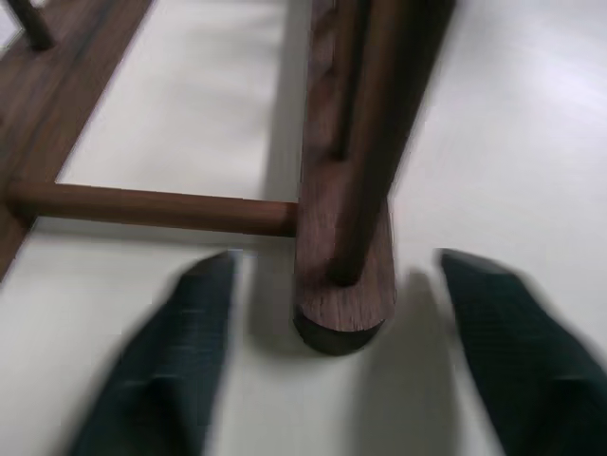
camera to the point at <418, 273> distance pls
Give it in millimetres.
107mm
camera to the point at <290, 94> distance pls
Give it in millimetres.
152mm
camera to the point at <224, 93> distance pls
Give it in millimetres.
151mm
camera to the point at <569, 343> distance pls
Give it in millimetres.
65mm
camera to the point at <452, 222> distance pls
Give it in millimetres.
116mm
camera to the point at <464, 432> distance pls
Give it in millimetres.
85mm
